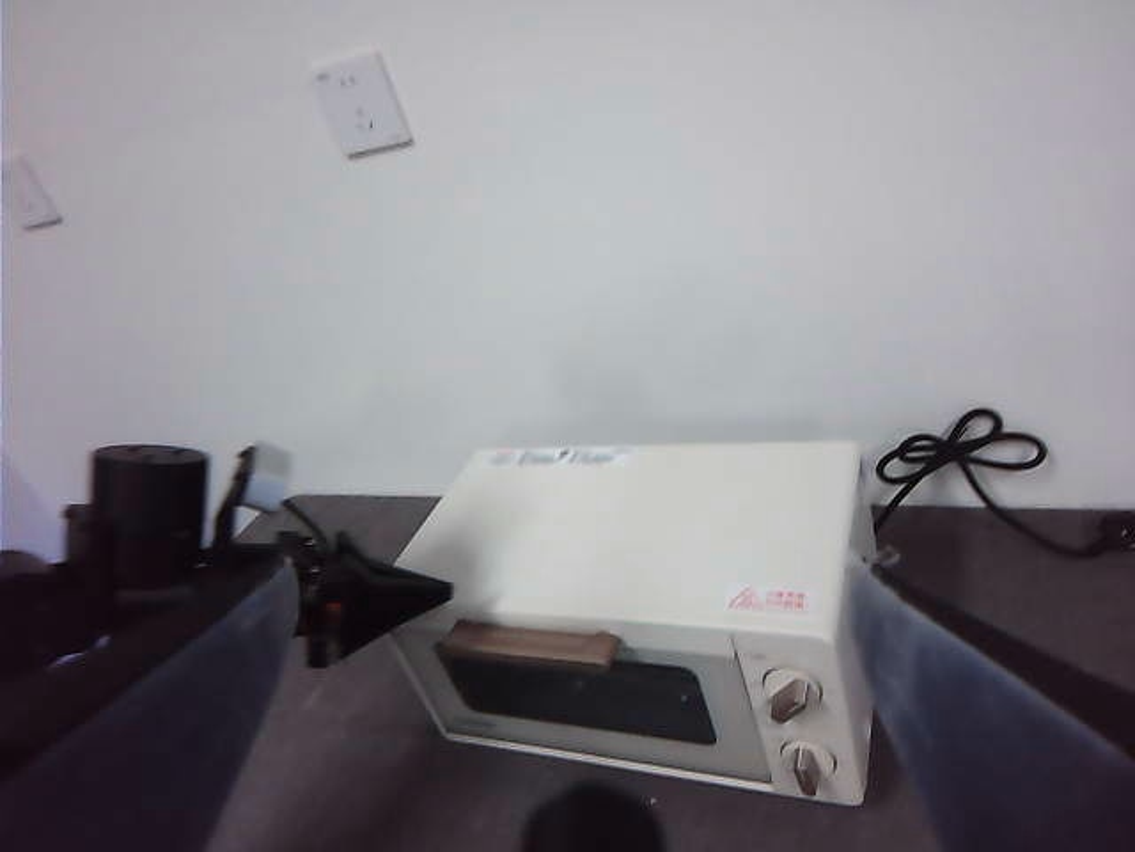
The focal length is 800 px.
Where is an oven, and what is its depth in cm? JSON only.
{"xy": [658, 602], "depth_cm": 54.4}
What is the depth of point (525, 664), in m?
0.576
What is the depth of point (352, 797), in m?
0.725
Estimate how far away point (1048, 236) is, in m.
0.664
